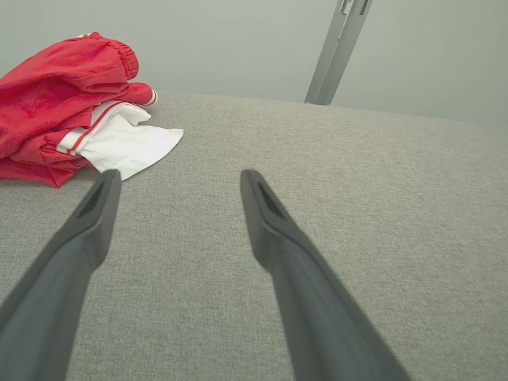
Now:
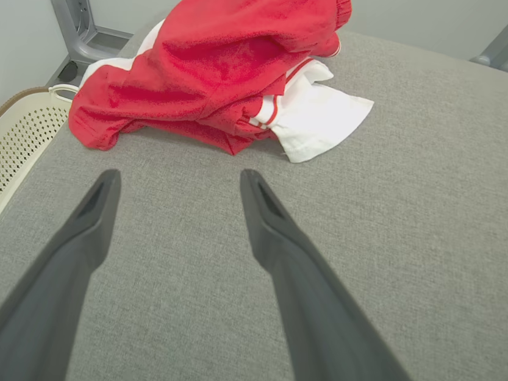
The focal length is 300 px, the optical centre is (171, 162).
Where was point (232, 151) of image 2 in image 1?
[56, 184]
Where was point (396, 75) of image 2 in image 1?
[208, 113]
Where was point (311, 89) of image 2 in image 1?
[130, 126]
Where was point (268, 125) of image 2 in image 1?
[75, 151]
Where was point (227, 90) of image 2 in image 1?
[28, 123]
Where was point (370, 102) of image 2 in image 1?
[181, 130]
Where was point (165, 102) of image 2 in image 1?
out of view
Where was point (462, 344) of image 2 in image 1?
[270, 304]
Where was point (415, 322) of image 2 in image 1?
[223, 294]
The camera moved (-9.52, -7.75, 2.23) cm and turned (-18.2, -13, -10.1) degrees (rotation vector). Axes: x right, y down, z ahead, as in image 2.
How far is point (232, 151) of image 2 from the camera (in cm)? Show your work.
In image 1: (56, 184)
Lens distortion: small
Corrected for the turn = (56, 184) rotated by (18.2, 13, 10.1) degrees = (133, 74)
Shift in x = 133 − 232 = -99 px
Pixels from centre = 133 − 171 = -38 px
Depth = (focal length × move right − pixels from centre × move ahead) ÷ shift = (300 × (-9.52) − (-38) × 2.23) ÷ (-99) = (-2856 − (-84.74)) ÷ (-99) = -2771.26 ÷ (-99) = 28.0 cm
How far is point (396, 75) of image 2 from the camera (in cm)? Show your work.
In image 1: (208, 113)
Lens distortion: too large to triangulate
Estimated depth ≈ 34.2 cm
